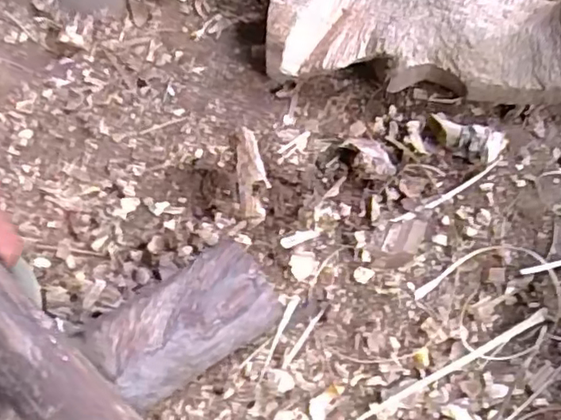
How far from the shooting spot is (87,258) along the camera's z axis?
20.58 inches

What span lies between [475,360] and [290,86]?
0.285 metres

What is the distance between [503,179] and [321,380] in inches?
8.85

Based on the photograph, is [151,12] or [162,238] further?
[151,12]

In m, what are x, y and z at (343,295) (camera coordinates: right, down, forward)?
(0.051, 0.068, 0.502)

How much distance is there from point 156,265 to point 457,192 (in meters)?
0.253

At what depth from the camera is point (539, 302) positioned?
0.479 m

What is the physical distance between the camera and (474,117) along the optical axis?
54.4 cm

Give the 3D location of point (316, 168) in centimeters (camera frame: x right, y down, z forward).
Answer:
(3.2, -3.6, 54.1)

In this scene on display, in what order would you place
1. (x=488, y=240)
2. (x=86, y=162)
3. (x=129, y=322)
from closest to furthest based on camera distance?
(x=129, y=322) < (x=488, y=240) < (x=86, y=162)

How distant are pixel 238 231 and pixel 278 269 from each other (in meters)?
0.046

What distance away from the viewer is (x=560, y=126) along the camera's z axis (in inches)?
20.83

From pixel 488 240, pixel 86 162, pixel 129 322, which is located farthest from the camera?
pixel 86 162

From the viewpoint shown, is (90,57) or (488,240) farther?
(90,57)

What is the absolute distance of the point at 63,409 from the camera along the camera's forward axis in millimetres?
387

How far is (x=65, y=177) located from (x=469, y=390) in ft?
1.210

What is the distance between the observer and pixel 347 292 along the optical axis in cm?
50.3

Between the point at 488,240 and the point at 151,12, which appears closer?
the point at 488,240

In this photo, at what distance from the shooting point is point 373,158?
53.1cm

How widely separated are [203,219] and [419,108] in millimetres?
211

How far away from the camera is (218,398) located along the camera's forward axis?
472 mm

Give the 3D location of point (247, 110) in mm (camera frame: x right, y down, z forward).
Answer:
(-28, -88, 563)

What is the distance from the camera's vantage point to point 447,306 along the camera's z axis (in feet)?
1.597
